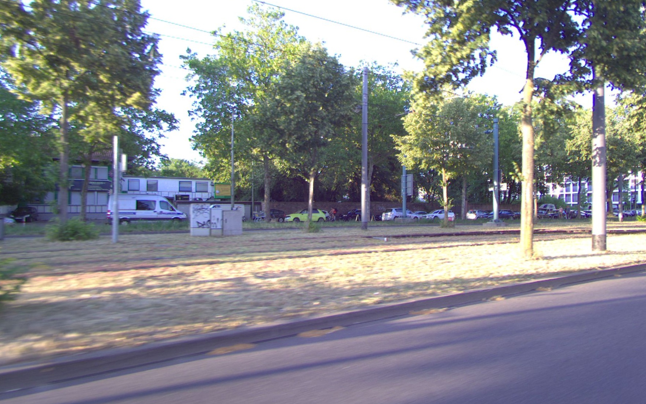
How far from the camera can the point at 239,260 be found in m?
8.30

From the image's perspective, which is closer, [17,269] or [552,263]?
[17,269]

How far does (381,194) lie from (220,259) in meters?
56.4

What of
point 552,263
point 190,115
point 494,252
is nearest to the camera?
point 552,263

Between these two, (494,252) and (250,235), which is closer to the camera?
(494,252)

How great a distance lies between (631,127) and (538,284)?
12762mm

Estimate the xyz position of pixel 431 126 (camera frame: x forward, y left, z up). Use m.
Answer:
(23.54, -7.06, 4.75)

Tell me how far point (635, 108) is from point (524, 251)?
1082 centimetres

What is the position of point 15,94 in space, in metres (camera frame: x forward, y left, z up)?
(13.04, 11.04, 3.70)

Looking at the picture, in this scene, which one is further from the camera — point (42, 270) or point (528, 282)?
point (42, 270)

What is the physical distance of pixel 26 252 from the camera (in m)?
9.46

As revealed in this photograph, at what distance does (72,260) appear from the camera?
8.24 meters

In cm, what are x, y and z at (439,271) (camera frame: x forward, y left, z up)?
(698, -225, -129)

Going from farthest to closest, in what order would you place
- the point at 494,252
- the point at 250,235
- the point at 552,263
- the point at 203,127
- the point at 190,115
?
1. the point at 203,127
2. the point at 190,115
3. the point at 250,235
4. the point at 494,252
5. the point at 552,263

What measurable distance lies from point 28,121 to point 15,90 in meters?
10.2

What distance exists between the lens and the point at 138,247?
34.4 feet

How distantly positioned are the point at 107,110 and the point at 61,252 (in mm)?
6402

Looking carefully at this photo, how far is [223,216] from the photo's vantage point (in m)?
16.1

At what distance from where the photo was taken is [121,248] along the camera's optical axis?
410 inches

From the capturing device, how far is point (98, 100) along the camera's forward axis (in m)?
13.7

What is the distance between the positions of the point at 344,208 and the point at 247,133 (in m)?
24.4

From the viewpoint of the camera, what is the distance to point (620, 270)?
8.06 metres

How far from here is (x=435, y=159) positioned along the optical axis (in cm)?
2308
